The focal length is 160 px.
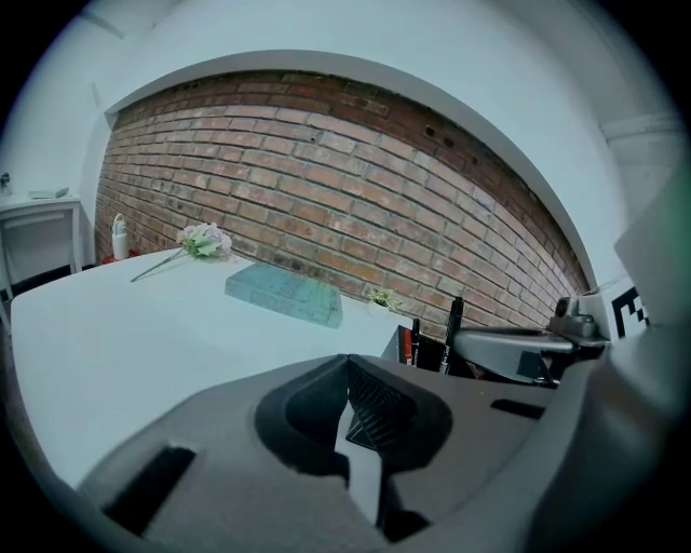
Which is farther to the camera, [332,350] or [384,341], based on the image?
[384,341]

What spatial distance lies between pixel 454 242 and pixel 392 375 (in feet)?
1.90

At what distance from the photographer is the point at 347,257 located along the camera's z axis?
20.25 inches

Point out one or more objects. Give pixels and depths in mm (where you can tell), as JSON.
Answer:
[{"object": "marker", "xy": [452, 329], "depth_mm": 146}, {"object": "pen holder", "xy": [428, 354]}]

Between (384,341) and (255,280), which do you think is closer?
(255,280)

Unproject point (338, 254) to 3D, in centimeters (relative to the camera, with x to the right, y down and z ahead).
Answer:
(-2.2, -6.8, 51.2)

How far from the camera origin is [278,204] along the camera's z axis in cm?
47.3

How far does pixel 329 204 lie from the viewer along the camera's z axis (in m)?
0.47

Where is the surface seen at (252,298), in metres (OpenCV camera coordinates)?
(-0.190, 0.047, 0.303)

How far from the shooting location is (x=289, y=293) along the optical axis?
34.2 centimetres

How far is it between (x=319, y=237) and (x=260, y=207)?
8.64 inches

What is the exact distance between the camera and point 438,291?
21.34 inches

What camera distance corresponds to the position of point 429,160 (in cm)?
43.2

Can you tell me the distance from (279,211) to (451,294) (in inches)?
26.49

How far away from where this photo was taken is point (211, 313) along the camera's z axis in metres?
0.23

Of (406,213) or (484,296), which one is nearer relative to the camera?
(406,213)

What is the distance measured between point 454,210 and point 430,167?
162 millimetres

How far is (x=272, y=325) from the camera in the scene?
27.4cm
